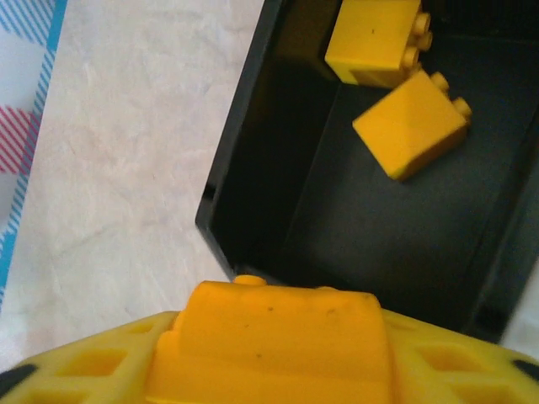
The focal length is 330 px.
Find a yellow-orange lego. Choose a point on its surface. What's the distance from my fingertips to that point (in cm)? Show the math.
Where the fingertips would meet: at (270, 327), depth ≈ 9.3 cm
Yellow-orange lego: at (416, 124), depth ≈ 14.6 cm
Forward = object depth - fingertip depth = 14.6 - 9.3 = 5.3 cm
Right of the fingertips ≈ 6.6 cm
Down from the fingertips ≈ -7.0 cm
Total distance = √(forward² + right² + down²) = √(5.3² + 6.6² + (-7.0)²) = 11.0 cm
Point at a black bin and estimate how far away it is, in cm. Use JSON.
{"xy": [300, 209], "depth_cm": 21.0}
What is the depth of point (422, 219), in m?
0.173
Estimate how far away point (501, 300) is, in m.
0.092
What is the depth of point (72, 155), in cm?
35.9
